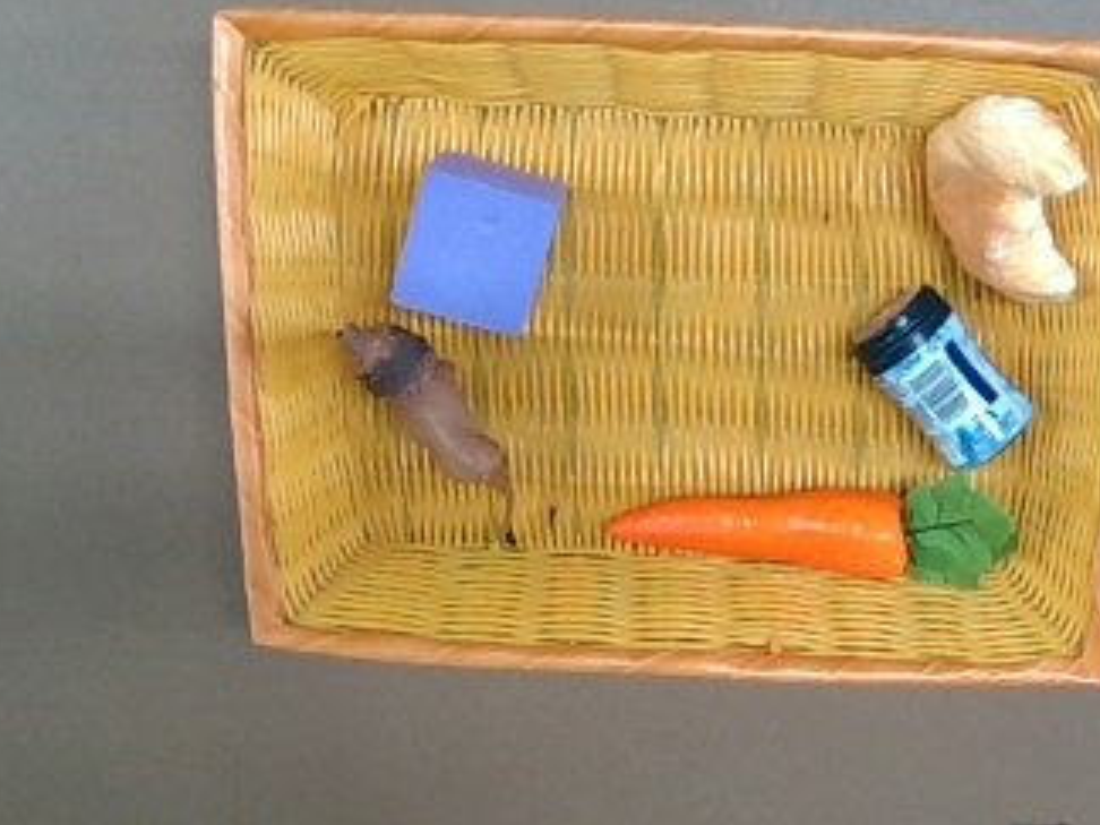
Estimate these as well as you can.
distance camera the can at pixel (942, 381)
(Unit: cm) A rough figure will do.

59 cm.

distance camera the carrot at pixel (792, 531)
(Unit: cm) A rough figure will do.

62 cm.

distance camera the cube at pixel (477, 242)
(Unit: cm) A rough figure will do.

56 cm.

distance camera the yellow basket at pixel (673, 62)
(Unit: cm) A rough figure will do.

55 cm.

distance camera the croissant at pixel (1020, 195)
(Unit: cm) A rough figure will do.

55 cm.

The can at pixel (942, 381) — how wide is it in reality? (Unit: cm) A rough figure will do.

4 cm.

